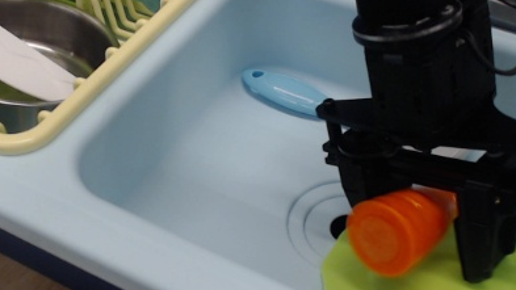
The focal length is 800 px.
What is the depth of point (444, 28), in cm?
28.2
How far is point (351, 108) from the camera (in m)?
0.34
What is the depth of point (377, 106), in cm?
31.4
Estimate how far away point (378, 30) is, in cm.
28.7
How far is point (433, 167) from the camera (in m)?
0.32
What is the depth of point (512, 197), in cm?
29.6
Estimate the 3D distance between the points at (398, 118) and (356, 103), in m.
0.04
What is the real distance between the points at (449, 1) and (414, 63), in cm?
2.7
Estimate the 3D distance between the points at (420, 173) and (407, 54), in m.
0.06
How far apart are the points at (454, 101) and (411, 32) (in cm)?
4.1
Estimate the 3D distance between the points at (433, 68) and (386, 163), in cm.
5.6
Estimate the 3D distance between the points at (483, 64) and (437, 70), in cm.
3.3
